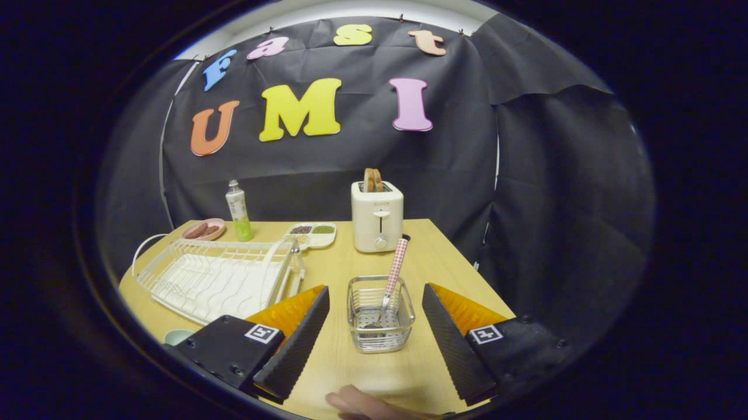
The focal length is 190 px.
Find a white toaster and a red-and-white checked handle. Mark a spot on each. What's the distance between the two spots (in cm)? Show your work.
White toaster: at (375, 206), depth: about 42.1 cm
Red-and-white checked handle: at (393, 279), depth: about 24.0 cm
Offset across the image: about 12.4 cm
Depth offset = 42.1 - 24.0 = 18.1 cm
Straight-line distance = sqrt(offset across the image^2 + depth offset^2) = sqrt(12.4^2 + 18.1^2) = 21.9 cm
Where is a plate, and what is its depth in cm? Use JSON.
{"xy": [310, 240], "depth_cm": 50.6}
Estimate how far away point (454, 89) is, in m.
0.619
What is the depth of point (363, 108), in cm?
62.7
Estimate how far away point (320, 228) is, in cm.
59.5
